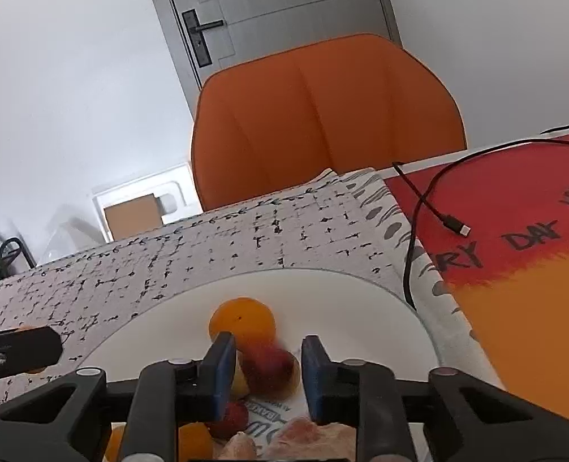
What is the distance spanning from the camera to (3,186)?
166.2 centimetres

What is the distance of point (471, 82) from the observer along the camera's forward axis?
1114 mm

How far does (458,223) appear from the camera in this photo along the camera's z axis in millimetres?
327

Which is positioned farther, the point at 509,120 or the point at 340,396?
the point at 509,120

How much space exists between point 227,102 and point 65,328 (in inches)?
19.09

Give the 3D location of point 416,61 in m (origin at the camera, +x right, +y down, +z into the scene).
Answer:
(0.243, -0.310, 0.702)

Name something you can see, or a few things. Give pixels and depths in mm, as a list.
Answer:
- blurred red fruit (268, 370): 209 mm

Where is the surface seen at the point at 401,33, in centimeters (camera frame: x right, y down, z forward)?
(46.9, -78.6, 150.9)

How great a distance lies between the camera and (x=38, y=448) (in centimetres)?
5.2

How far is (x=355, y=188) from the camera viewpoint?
45.1cm

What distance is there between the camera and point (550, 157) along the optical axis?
0.406m

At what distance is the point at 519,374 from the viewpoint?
7.54 inches

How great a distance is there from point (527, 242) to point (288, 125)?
1.693ft

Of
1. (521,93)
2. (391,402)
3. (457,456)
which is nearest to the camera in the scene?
(457,456)

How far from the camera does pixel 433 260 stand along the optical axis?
307mm

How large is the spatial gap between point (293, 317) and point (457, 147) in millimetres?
559

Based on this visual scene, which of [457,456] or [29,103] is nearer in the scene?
[457,456]

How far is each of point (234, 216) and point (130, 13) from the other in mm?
1392
